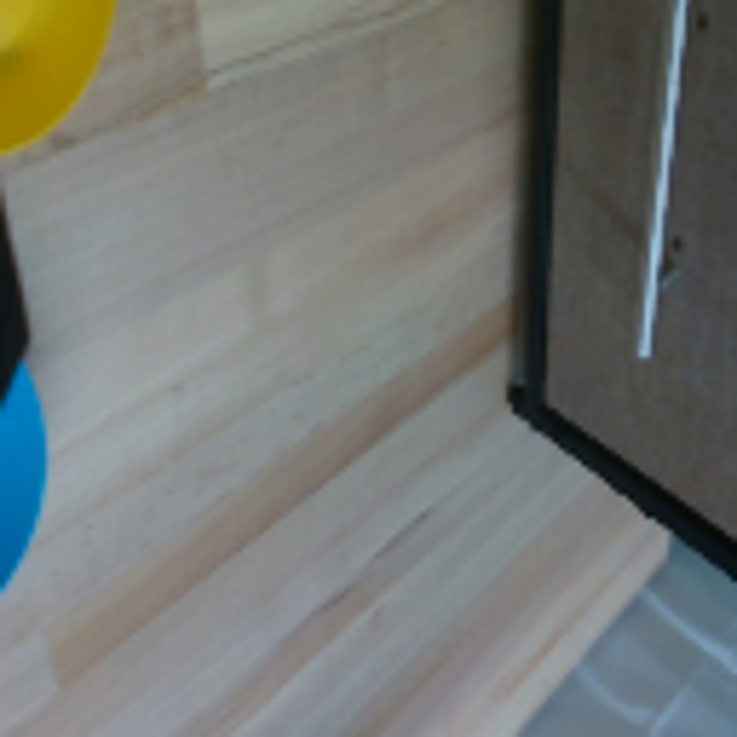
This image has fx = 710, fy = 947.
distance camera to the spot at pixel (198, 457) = 46.4 centimetres
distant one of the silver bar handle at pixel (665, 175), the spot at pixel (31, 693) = the silver bar handle at pixel (665, 175)
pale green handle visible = no
